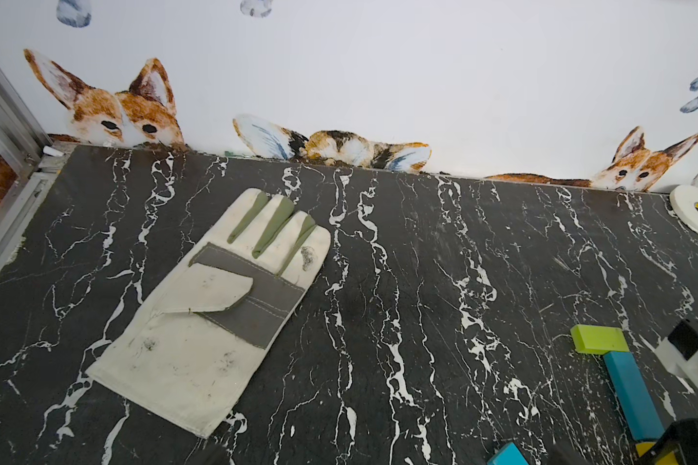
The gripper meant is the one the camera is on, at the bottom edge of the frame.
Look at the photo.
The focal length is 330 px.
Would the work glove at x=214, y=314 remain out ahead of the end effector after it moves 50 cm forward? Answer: nope
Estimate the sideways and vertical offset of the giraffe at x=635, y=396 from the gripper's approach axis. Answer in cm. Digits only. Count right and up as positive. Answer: 27.4, -18.7
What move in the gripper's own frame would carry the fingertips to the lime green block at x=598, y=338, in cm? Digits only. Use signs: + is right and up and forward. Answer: 25.4, -15.2, 25.7
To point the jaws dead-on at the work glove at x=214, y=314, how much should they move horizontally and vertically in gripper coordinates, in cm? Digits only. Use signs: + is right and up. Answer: -17.6, -9.3
